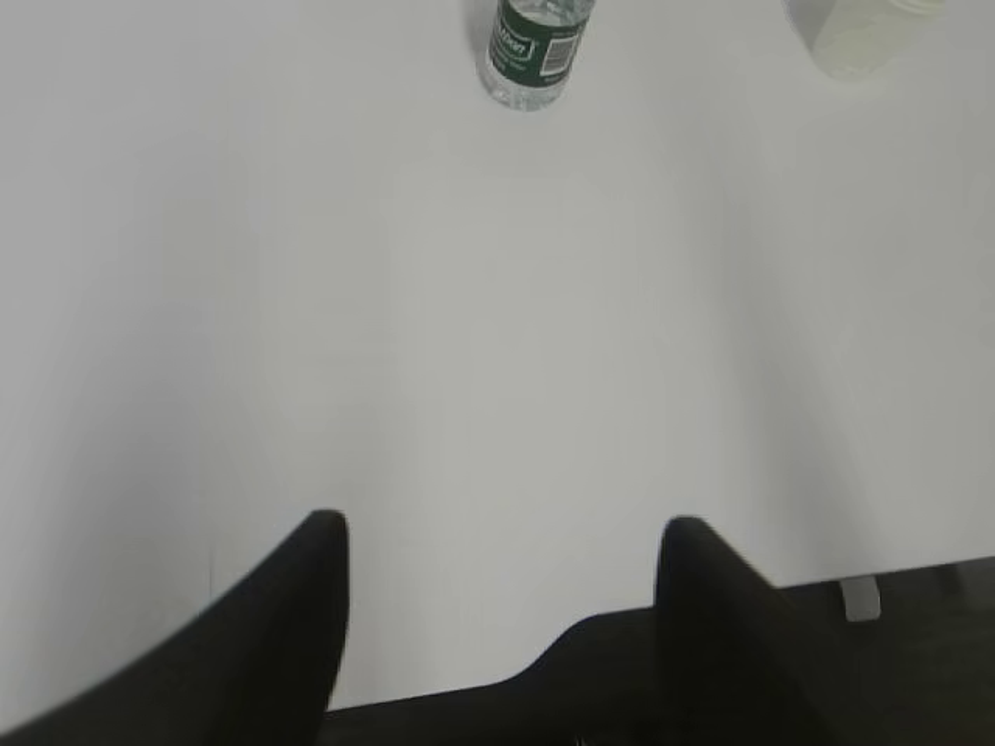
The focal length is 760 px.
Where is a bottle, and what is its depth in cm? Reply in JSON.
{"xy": [534, 50], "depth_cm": 46.6}
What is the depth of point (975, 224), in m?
0.540
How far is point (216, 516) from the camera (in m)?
0.379
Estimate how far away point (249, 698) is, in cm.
7.5
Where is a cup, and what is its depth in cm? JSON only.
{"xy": [852, 41], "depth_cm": 54.7}
